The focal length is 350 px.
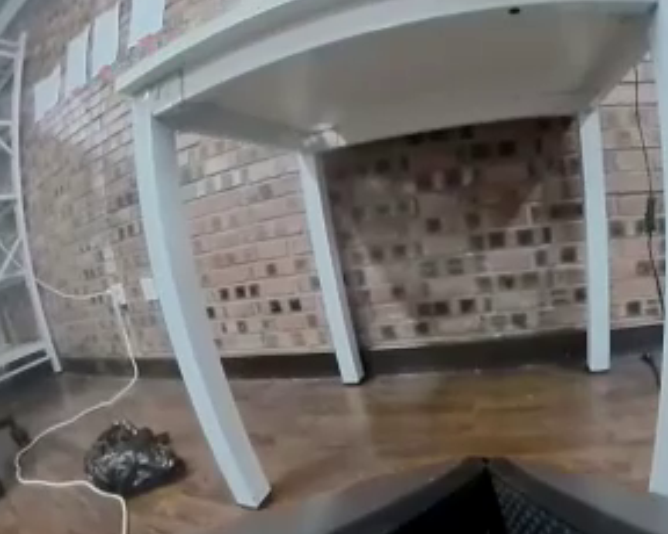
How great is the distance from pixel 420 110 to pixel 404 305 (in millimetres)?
537

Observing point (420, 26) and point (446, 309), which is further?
point (446, 309)

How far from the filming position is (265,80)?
0.52m

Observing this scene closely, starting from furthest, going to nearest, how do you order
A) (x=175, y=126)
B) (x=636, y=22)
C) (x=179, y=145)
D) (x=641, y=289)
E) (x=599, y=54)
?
(x=179, y=145) > (x=641, y=289) > (x=175, y=126) > (x=599, y=54) > (x=636, y=22)

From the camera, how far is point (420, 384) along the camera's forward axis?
3.109ft

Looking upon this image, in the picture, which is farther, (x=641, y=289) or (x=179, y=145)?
(x=179, y=145)

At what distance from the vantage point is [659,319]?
2.219 feet

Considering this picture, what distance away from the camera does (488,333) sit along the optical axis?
913 mm

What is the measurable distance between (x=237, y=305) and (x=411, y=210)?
27.29 inches

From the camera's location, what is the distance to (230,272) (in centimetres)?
127.0

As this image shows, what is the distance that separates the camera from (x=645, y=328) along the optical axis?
690 mm

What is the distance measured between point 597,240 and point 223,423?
34.48 inches

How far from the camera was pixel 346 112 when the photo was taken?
78.3 centimetres

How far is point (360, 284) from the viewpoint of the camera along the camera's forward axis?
1.06m

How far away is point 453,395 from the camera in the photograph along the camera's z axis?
83.4cm

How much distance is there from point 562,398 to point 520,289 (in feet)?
1.06

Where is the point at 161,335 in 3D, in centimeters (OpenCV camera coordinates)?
(-72.4, 26.7, 150.3)

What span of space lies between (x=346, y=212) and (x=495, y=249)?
439 mm

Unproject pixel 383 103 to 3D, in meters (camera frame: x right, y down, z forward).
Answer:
(0.088, -0.349, 0.723)

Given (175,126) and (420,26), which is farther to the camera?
(175,126)

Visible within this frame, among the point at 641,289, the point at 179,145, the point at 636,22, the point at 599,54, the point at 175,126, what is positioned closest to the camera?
the point at 636,22

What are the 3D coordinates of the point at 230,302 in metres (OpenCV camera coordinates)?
(-0.362, 0.121, 1.294)

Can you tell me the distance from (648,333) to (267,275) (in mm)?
1188
